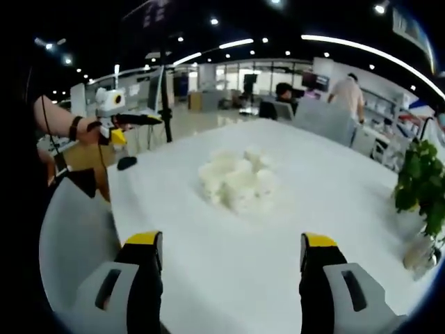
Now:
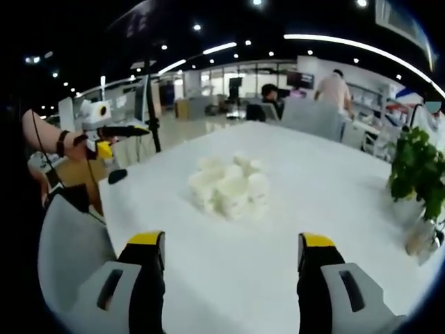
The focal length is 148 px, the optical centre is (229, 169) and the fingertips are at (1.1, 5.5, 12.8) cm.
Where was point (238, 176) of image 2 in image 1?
[247, 171]
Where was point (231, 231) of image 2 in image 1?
[236, 225]
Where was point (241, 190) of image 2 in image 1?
[248, 184]
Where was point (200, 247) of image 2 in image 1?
[203, 238]
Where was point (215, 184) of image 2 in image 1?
[223, 177]
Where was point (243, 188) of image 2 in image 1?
[251, 182]
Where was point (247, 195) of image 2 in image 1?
[254, 190]
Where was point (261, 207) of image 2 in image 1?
[267, 203]
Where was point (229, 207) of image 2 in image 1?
[235, 199]
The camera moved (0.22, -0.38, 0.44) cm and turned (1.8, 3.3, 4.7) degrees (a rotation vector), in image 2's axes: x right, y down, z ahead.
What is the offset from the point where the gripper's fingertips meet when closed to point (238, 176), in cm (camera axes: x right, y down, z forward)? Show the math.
Same point in image 1: (247, 171)
Lens distortion: small
With the camera's turn undone = (247, 171) rotated by (-1.8, -3.3, -4.7) degrees = (239, 174)
Parallax in y = 174 - 176 = -2 px, too small to triangulate
Estimated depth ≈ 39.4 cm
Right of the camera = (x - centre x) × depth / focal length = (238 - 229) × 39.4 / 148 = 2.4 cm
Down from the camera = (y - centre y) × depth / focal length = (176 - 169) × 39.4 / 148 = 1.9 cm
From the fingertips = (right, down, depth) - fingertips = (2.4, 1.9, 39.4) - (1.1, 5.5, 12.8) = (1.3, -3.6, 26.6) cm
Between the fingers? no
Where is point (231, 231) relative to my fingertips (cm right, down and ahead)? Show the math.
Same point in image 1: (236, 225)
Lens distortion: small
With the camera's turn undone = (236, 225) rotated by (-1.8, -3.3, -4.7) degrees = (232, 230)
Parallax in x = 232 - 231 = 1 px, too small to triangulate
Estimated depth ≈ 30.6 cm
Right of the camera ≈ 0.5 cm
Down from the camera ≈ 13.7 cm
From the fingertips = (right, down, depth) - fingertips = (0.5, 13.7, 30.6) - (1.1, 5.5, 12.8) = (-0.6, 8.2, 17.8) cm
Between the fingers? no
